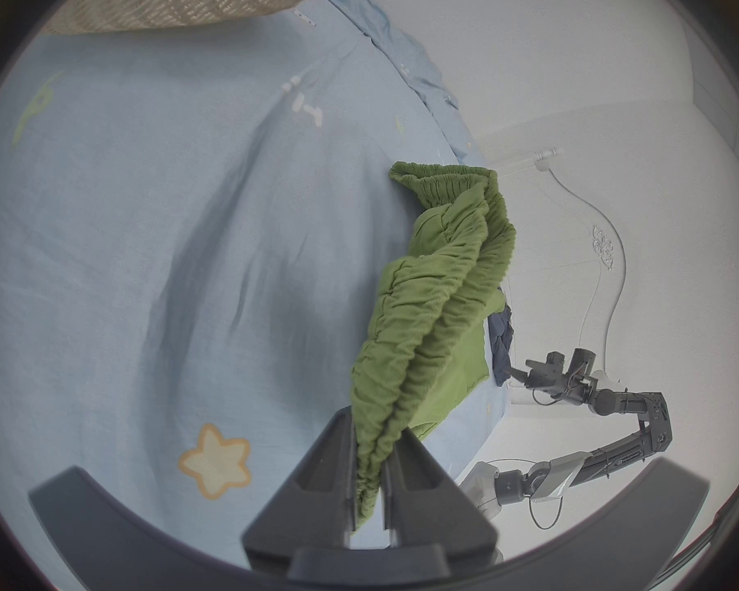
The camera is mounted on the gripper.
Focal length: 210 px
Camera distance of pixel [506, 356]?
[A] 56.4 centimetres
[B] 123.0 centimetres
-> [A] 56.4 centimetres
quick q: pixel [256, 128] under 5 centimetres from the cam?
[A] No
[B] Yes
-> [A] No
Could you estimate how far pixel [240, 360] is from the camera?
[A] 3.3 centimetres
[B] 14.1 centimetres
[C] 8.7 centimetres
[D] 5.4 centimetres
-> [C] 8.7 centimetres
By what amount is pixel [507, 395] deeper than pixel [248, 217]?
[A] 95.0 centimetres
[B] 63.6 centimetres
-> [B] 63.6 centimetres
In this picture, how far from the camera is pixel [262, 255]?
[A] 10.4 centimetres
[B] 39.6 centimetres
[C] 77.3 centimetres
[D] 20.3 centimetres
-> [A] 10.4 centimetres
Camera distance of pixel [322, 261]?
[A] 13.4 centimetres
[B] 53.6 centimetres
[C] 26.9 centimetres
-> [A] 13.4 centimetres
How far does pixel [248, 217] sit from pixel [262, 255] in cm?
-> 2.2 centimetres
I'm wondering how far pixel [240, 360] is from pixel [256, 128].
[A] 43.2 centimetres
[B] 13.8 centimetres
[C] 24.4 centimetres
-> [B] 13.8 centimetres
